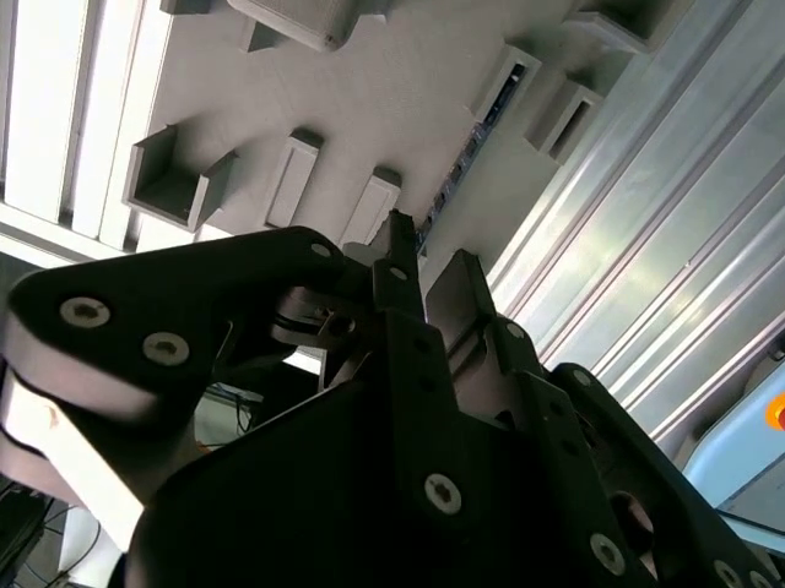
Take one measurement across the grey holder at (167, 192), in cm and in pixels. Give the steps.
Physical span ≈ 4.9 cm
Opposite edges: (130, 158), (223, 195)
Span in pixels = sqrt((223 - 130)^2 + (195 - 158)^2) = 100 px
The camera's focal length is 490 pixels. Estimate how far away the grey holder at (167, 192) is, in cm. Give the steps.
Depth = focal length * physical span / span in pixels = 490 * 4.9 / 100 = 24.0 cm
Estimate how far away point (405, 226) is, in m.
0.148
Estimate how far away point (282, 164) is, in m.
0.253
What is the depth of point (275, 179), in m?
0.259
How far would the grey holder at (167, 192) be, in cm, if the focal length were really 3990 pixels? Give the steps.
Depth = focal length * physical span / span in pixels = 3990 * 4.9 / 100 = 195.5 cm
